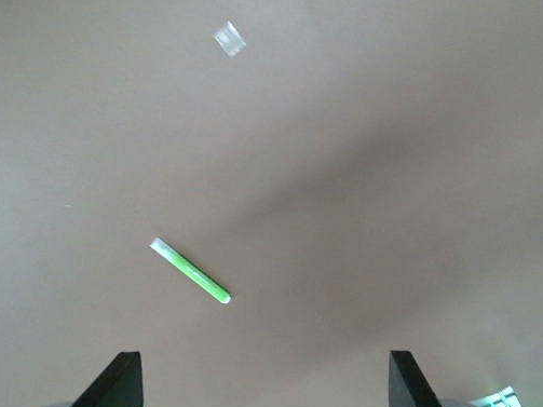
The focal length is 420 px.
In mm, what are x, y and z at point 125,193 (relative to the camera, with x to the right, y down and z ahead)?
(-189, -13, 553)

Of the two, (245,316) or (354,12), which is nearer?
(354,12)

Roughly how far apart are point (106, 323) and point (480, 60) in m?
0.614

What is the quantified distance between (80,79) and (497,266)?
0.588 metres

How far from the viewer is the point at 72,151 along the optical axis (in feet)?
1.762

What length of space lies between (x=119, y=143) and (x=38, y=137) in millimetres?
102

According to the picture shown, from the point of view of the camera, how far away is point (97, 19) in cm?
48.0

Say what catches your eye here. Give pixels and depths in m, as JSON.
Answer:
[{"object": "green pen", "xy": [192, 270], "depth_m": 0.579}]

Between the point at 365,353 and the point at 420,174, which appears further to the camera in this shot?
the point at 365,353

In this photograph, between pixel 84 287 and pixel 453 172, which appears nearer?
pixel 453 172

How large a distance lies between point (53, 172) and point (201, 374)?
0.363 metres

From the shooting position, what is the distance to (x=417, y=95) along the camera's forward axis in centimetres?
48.7

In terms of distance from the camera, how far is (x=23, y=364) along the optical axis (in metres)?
0.663

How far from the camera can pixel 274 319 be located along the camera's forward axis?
1.995ft

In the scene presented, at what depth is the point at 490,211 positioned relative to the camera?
20.94 inches

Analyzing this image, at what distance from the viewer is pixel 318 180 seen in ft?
1.743

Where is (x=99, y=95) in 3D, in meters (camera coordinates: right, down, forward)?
(-0.205, -0.130, 0.510)

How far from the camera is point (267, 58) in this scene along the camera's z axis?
48.4 cm
